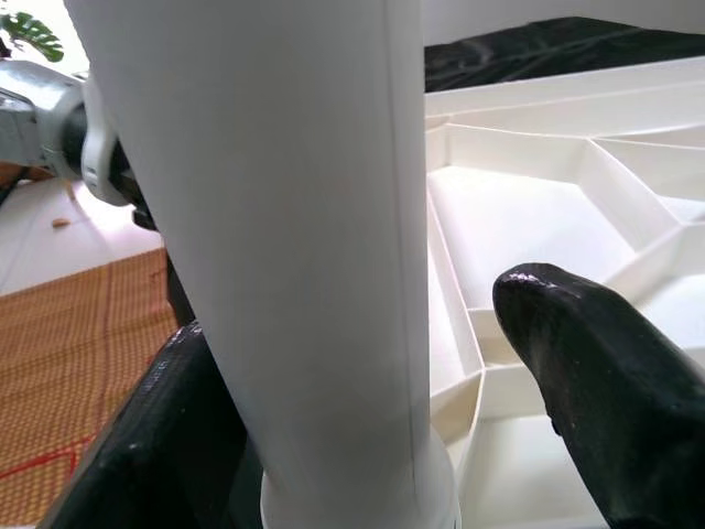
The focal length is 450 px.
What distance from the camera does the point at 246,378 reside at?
0.065m

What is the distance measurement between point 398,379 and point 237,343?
2.5 cm

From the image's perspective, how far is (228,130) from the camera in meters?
0.049

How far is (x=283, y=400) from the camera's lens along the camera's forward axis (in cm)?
6.6

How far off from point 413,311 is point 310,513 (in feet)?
0.152

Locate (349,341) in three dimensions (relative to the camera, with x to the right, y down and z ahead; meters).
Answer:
(0.000, 0.011, 0.061)

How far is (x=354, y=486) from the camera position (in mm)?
79

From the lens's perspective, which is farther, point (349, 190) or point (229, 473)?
point (229, 473)

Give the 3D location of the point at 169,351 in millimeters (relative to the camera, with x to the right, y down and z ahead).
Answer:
(-30, 15, 72)

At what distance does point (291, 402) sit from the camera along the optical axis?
66 mm

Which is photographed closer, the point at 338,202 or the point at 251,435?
the point at 338,202

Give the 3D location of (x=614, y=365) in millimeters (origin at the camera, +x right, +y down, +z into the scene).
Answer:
(37, 15, 62)

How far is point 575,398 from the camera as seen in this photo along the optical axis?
0.230 ft

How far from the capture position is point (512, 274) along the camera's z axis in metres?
0.096

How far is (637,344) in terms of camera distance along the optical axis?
0.063 m

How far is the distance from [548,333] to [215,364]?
0.186 ft

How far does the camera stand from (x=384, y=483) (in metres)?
0.079

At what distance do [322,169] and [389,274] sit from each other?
0.017m

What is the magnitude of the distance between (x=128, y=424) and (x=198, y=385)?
0.034ft
